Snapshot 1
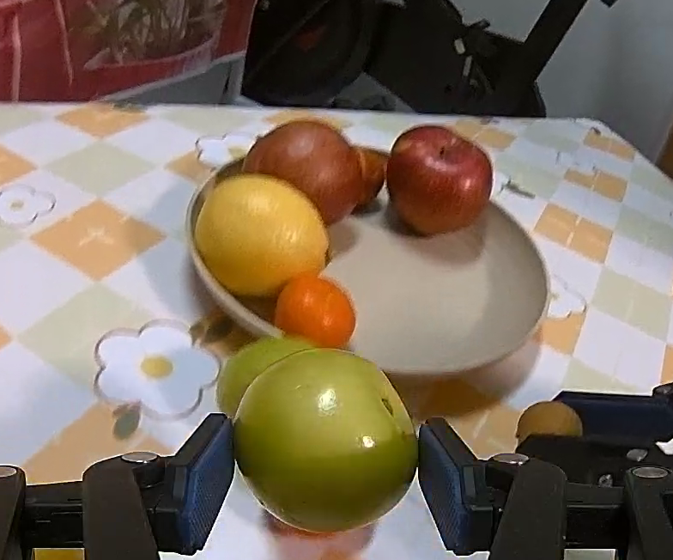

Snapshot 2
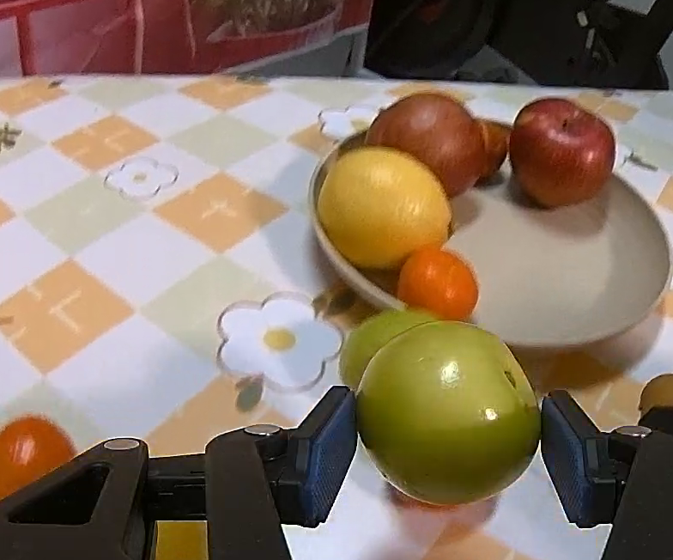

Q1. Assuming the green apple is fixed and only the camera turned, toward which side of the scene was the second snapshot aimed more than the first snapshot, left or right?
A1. Left.

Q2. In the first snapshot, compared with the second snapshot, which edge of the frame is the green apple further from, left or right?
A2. Right.

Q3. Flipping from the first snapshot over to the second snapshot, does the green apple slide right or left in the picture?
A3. Right.

